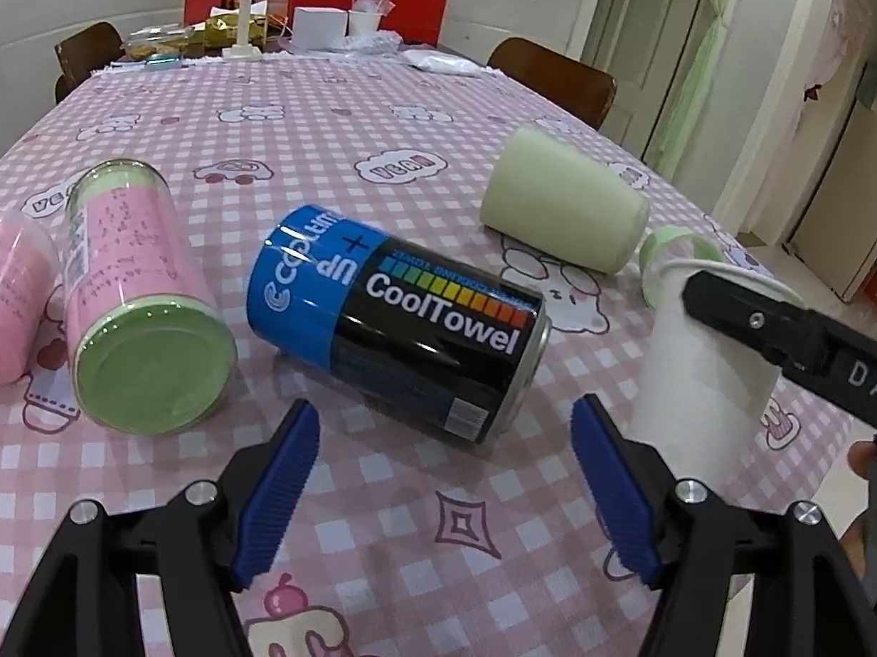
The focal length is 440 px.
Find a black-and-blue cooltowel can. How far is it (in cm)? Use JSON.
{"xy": [422, 330], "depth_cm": 14.9}
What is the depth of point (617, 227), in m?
0.264
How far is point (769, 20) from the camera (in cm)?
135.0
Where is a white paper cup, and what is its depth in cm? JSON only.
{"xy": [706, 387], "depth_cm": 14.0}
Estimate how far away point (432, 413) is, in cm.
15.7
